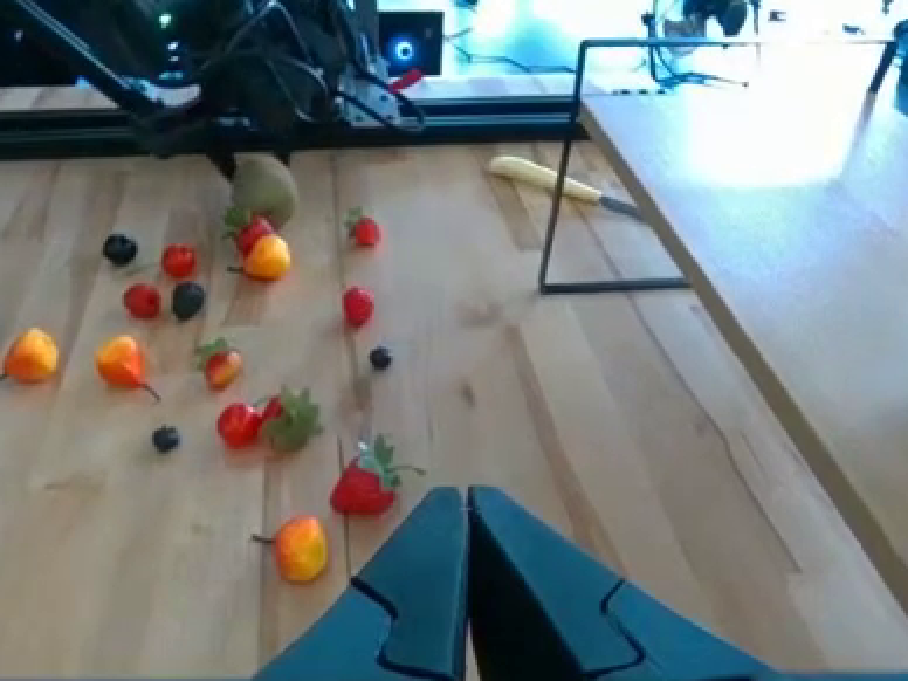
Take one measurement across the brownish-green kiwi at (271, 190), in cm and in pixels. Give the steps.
Physical size ≈ 5.6 cm
Edges: (236, 172), (296, 203)
Size in the image = √((296 - 236)² + (203 - 172)²) = 68 px
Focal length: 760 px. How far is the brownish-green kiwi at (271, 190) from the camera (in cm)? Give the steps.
Distance = focal length × physical size / size in the image = 760 × 5.6 / 68 = 62.6 cm
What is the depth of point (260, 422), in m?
0.44
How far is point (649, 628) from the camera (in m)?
0.07
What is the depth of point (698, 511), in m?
0.41
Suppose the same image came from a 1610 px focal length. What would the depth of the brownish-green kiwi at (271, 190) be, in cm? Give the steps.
Distance = focal length × physical size / size in the image = 1610 × 5.6 / 68 = 132.6 cm
